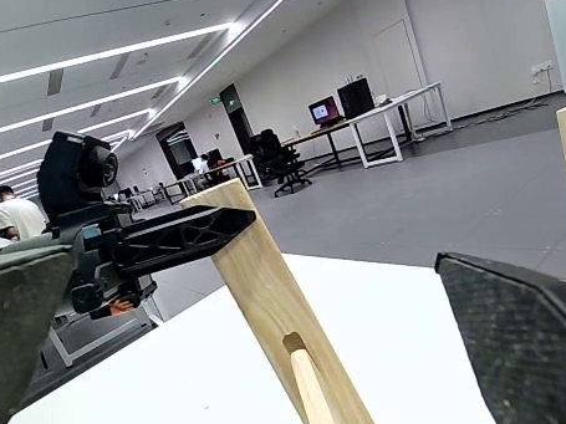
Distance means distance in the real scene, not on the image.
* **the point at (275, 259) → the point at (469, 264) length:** 133 mm
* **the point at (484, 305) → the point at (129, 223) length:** 193 mm
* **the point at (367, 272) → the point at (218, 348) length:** 276 mm
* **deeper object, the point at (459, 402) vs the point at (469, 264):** The point at (459, 402)
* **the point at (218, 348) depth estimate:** 575 mm
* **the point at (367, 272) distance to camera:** 641 mm
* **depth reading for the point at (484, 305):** 78 mm
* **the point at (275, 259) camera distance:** 210 mm
